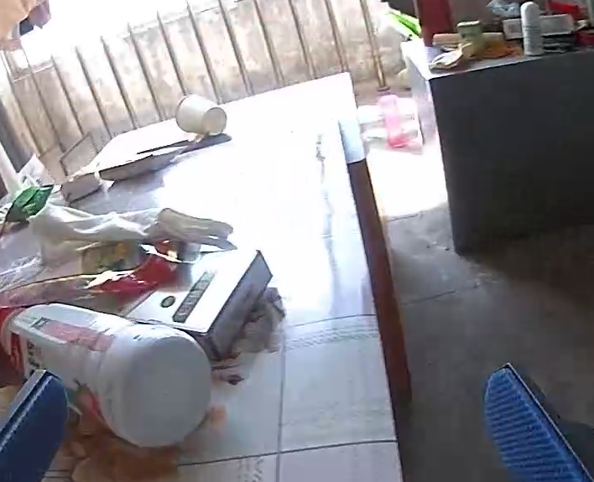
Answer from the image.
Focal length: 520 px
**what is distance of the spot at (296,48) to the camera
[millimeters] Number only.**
2184

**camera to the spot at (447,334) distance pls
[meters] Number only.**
0.923

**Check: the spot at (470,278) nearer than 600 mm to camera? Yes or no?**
no

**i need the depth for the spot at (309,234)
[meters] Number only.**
0.410

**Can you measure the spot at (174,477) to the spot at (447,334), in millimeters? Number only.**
767

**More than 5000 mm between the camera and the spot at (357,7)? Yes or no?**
no

